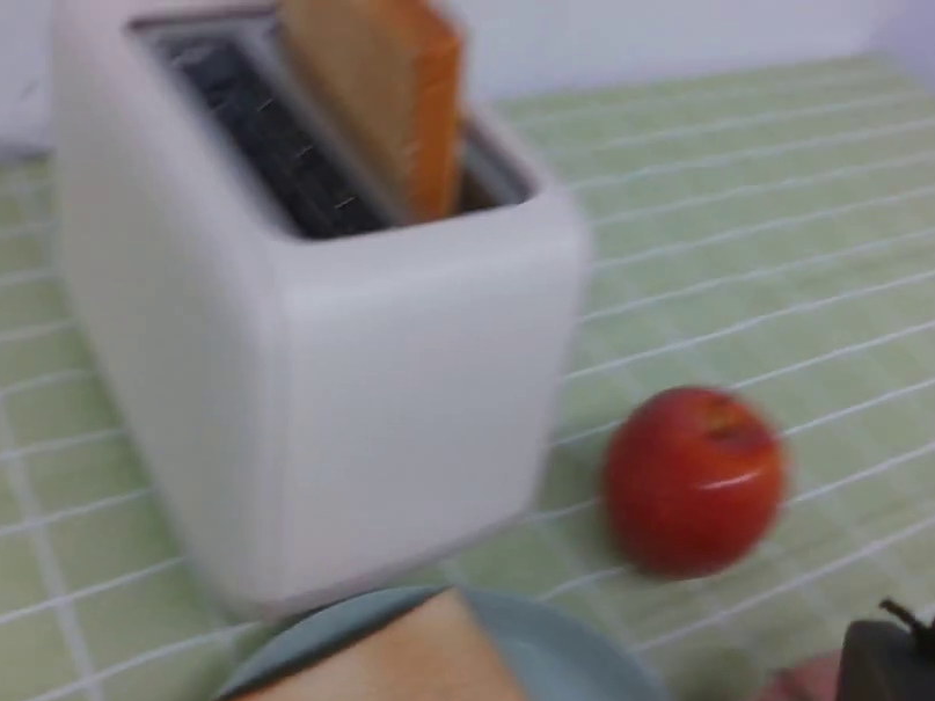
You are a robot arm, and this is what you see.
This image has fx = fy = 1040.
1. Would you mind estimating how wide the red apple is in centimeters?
7.6
